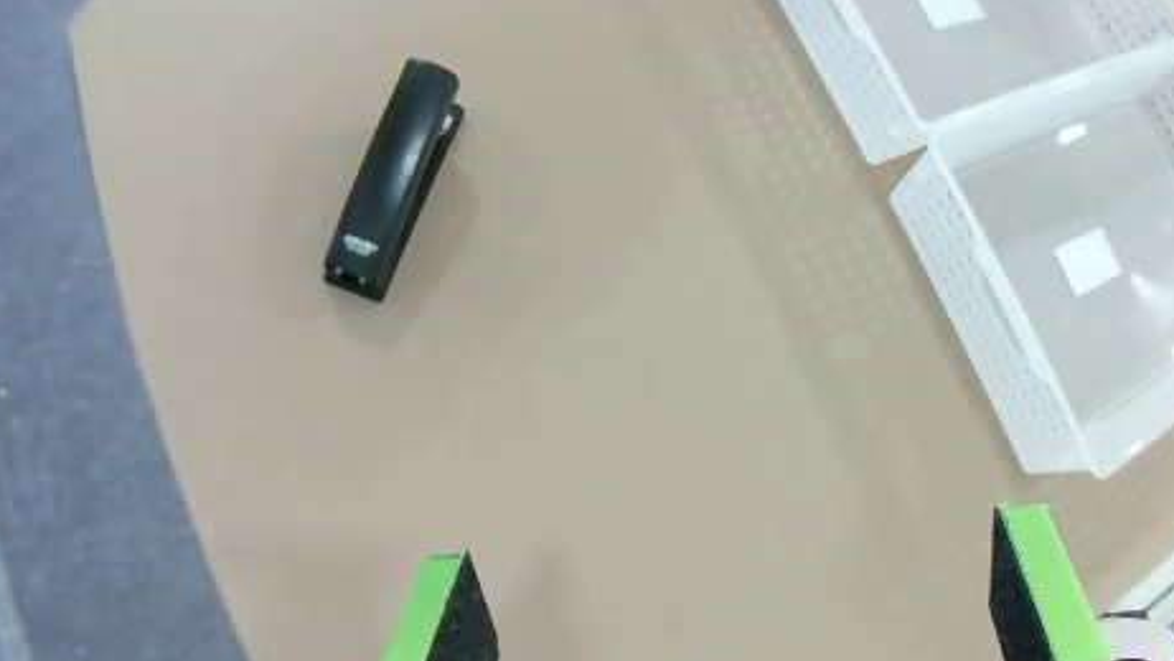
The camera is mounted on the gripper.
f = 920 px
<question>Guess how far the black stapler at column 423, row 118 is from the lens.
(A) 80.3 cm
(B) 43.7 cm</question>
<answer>B</answer>
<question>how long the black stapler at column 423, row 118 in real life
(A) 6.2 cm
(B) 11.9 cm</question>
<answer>B</answer>
